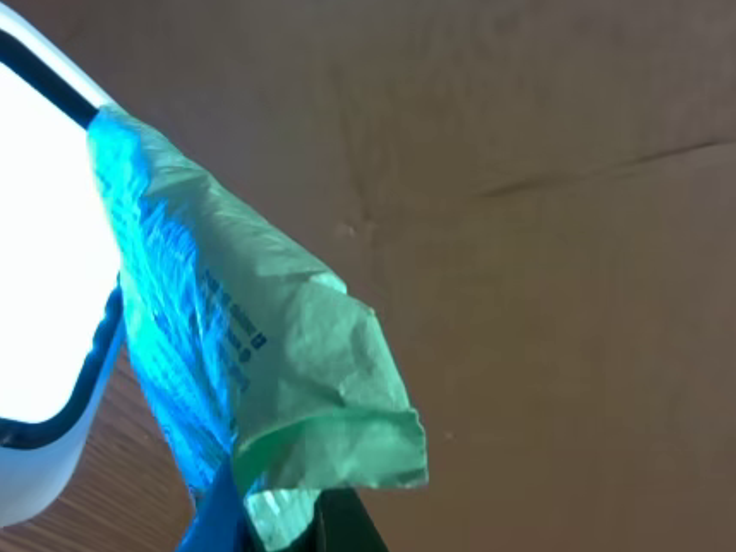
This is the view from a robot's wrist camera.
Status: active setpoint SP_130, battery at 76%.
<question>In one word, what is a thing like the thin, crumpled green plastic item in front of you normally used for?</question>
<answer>Holding</answer>
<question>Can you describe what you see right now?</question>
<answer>A crumpled pale green plastic bag or wrapper with small dark printing is lit blue on one side by a bright white panel with a dark border, against a plain brown surface.</answer>
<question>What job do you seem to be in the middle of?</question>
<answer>I seem to be handling a thin green plastic bag or wrapper.</answer>
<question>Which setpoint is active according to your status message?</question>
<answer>The active setpoint is SP_130.</answer>
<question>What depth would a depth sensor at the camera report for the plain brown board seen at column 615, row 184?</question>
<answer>22.5 cm</answer>
